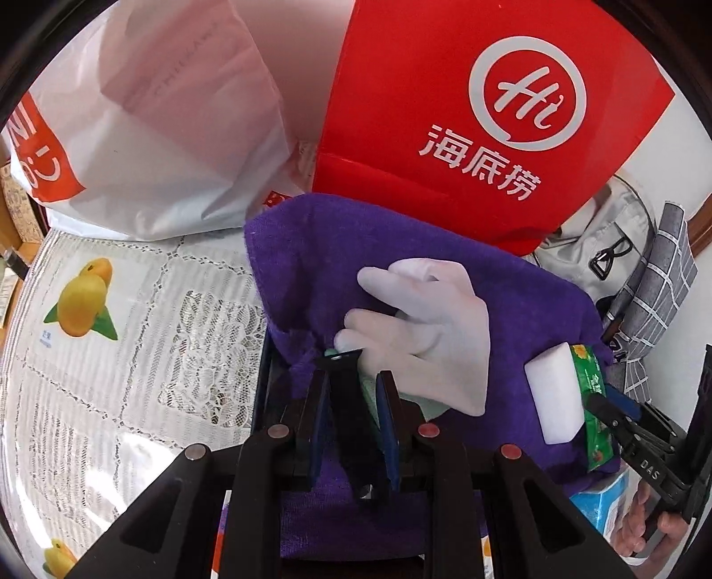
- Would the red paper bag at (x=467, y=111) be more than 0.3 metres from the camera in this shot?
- Nope
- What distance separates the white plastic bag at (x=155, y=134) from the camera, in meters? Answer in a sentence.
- The distance from the camera to the white plastic bag at (x=155, y=134) is 0.078 metres.
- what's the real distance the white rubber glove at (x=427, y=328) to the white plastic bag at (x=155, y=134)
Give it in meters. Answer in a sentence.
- distance from the white rubber glove at (x=427, y=328) to the white plastic bag at (x=155, y=134) is roughly 0.172 metres
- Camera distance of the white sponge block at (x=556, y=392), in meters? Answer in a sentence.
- The range from the camera to the white sponge block at (x=556, y=392) is 0.171 metres.
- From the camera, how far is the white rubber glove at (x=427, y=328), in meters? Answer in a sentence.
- From the viewpoint of this photo, the white rubber glove at (x=427, y=328) is 0.151 metres away.
